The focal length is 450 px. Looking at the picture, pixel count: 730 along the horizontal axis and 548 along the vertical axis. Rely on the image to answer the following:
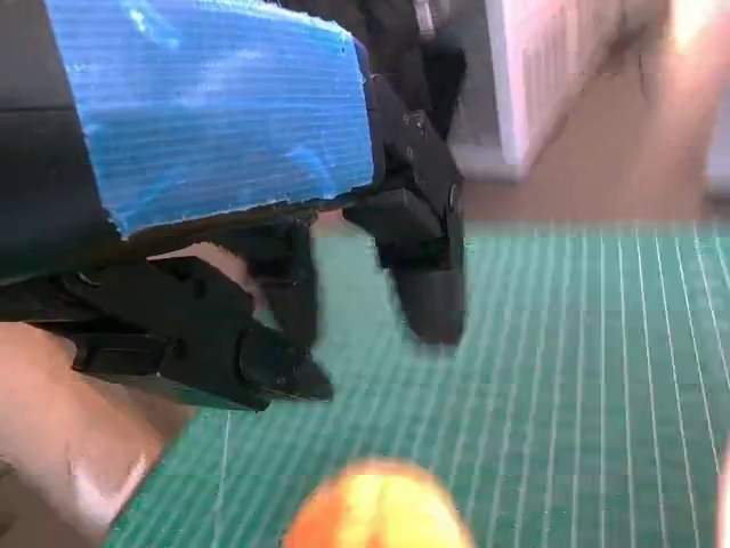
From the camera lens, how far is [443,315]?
0.453 ft

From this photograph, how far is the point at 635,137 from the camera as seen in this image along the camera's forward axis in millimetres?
1516

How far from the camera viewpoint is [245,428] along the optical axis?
0.25 meters

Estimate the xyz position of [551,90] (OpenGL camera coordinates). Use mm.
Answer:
(676, 669, -1597)

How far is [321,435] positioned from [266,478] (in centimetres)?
3.4

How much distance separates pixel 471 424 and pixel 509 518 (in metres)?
0.05

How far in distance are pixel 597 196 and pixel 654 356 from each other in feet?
4.16

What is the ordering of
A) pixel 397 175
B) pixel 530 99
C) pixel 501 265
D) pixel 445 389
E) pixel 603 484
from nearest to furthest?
1. pixel 397 175
2. pixel 603 484
3. pixel 445 389
4. pixel 501 265
5. pixel 530 99

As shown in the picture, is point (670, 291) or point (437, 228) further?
point (670, 291)

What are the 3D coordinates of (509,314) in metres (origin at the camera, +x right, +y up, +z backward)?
(0.086, -0.022, -0.264)

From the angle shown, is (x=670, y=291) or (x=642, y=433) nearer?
(x=642, y=433)

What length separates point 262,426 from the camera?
24.6cm

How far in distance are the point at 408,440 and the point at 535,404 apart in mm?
64

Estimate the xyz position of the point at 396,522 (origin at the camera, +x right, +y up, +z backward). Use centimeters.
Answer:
(1.1, -8.2, -14.8)

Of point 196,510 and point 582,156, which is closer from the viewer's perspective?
point 196,510

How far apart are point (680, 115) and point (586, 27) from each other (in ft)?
1.67

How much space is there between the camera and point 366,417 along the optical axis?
0.23 metres

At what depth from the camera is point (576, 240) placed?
297 mm

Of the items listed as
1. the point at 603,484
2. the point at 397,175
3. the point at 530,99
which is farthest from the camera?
the point at 530,99

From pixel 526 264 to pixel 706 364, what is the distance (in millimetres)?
113

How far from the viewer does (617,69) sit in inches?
76.84

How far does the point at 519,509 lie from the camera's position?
181mm

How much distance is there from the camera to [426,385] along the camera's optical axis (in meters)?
0.24
